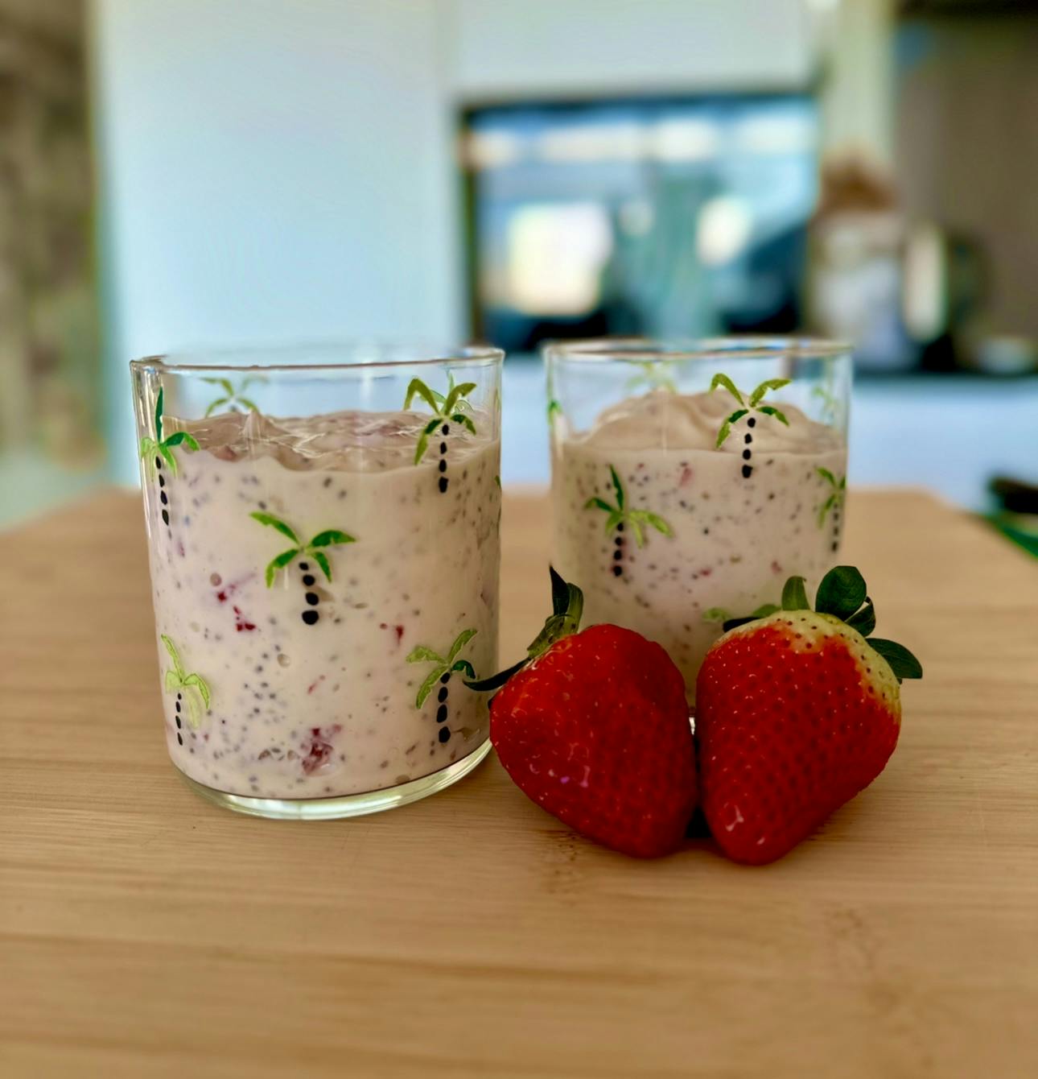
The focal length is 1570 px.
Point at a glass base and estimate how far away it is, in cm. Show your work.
Pixel: (346, 800)
Opposite edges: (195, 792), (482, 760)
Apparent span = sqrt((482 - 195)^2 + (792 - 760)^2) = 289 px
True span: about 6.0 cm
Depth = focal length * true span / apparent span = 1570 * 6.0 / 289 = 32.6 cm
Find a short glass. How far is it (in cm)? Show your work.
Pixel: (321, 568)
Opposite edges: (318, 349), (324, 815)
Apparent span = sqrt((324 - 318)^2 + (815 - 349)^2) = 466 px
True span: about 9.5 cm
Depth = focal length * true span / apparent span = 1570 * 9.5 / 466 = 32.0 cm
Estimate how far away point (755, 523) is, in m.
0.364
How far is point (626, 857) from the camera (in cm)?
31.0
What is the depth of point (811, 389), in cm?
38.1
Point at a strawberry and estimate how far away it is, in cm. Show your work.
Pixel: (794, 714)
Opposite edges: (734, 859), (857, 572)
Apparent span = sqrt((857 - 734)^2 + (859 - 572)^2) = 312 px
True span: about 6.2 cm
Depth = focal length * true span / apparent span = 1570 * 6.2 / 312 = 31.2 cm
